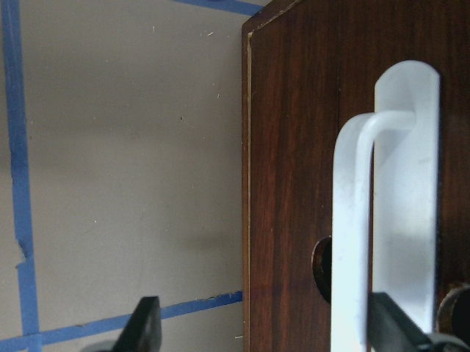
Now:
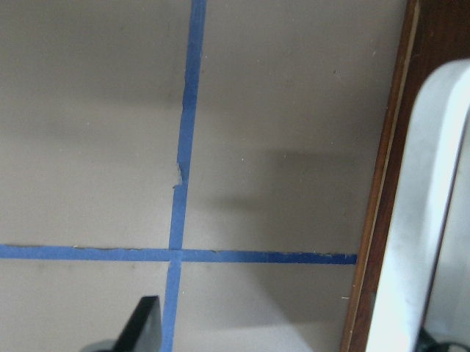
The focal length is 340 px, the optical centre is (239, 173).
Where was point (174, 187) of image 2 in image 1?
[17, 266]
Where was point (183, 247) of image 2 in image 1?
[41, 329]
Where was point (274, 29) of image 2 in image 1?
[106, 85]
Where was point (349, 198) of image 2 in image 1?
[222, 237]
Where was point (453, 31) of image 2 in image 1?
[275, 70]
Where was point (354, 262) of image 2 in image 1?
[240, 298]
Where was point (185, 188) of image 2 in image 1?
[31, 265]
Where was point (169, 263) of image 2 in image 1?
[27, 351]
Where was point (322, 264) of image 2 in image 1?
[207, 309]
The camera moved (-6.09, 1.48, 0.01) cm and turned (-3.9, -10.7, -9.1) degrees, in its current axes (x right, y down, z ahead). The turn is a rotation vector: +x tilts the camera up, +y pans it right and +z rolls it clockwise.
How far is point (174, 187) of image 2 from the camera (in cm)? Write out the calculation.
Same point in image 1: (17, 266)
Lens distortion: small
Corrected for the turn = (17, 266) rotated by (3.9, 10.7, 9.1) degrees = (92, 206)
Parallax in x = 92 - 174 = -82 px
Pixels from centre = 92 - 239 = -147 px
Depth = (focal length · move right - pixels from centre · move ahead) / parallax = (340 · (-6.09) - (-147) · 0.01) / (-82) = (-2070.6 - (-1.47)) / (-82) = -2069.13 / (-82) = 25.2 cm
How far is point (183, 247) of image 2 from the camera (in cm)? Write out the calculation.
Same point in image 1: (41, 329)
Lens distortion: small
Corrected for the turn = (41, 329) rotated by (3.9, 10.7, 9.1) degrees = (105, 265)
Parallax in x = 105 - 183 = -78 px
Pixels from centre = 105 - 239 = -134 px
Depth = (focal length · move right - pixels from centre · move ahead) / parallax = (340 · (-6.09) - (-134) · 0.01) / (-78) = (-2070.6 - (-1.34)) / (-78) = -2069.26 / (-78) = 26.5 cm
